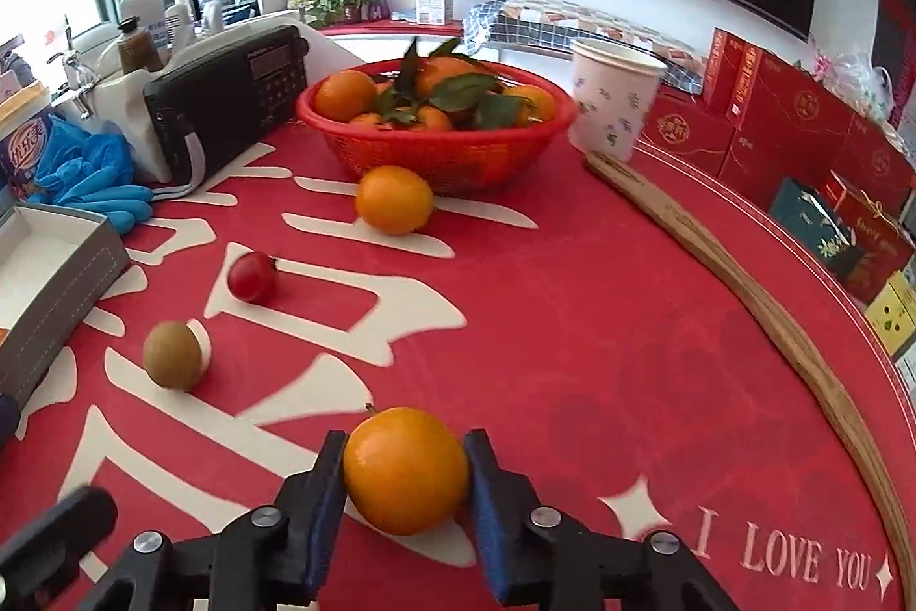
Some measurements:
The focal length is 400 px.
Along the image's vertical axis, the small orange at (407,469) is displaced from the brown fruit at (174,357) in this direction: down.
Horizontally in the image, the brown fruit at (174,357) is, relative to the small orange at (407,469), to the left.
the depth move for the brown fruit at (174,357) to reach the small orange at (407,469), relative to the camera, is closer
